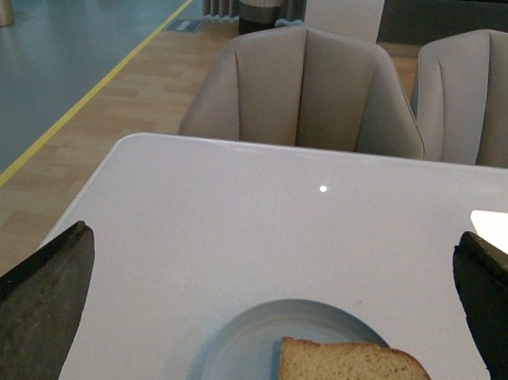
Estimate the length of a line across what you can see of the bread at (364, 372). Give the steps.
Physical size ≈ 13.3 cm
Edge pixels: (279, 372), (427, 372)
Size in pixels = 427 - 279 = 148 px
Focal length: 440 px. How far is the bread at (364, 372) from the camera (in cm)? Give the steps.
Distance = focal length · physical size / size in pixels = 440 · 13.3 / 148 = 39.5 cm
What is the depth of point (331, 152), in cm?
87.8
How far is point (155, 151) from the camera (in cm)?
84.6
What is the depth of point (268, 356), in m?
0.45
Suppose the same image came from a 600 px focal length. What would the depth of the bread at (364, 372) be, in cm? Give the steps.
Distance = focal length · physical size / size in pixels = 600 · 13.3 / 148 = 53.9 cm
